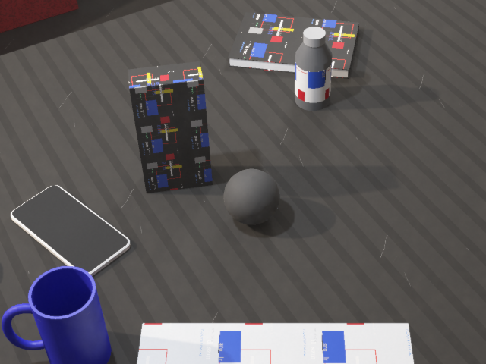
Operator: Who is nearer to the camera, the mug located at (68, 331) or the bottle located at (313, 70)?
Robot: mug
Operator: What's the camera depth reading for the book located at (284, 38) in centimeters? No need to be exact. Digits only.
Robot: 131
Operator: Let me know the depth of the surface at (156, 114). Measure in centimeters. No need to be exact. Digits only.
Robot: 101
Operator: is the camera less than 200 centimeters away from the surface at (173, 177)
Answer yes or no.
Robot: yes
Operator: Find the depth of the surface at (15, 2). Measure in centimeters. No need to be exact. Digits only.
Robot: 255
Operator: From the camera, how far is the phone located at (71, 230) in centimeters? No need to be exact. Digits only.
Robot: 105
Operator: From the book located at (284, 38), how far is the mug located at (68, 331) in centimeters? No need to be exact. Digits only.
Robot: 64
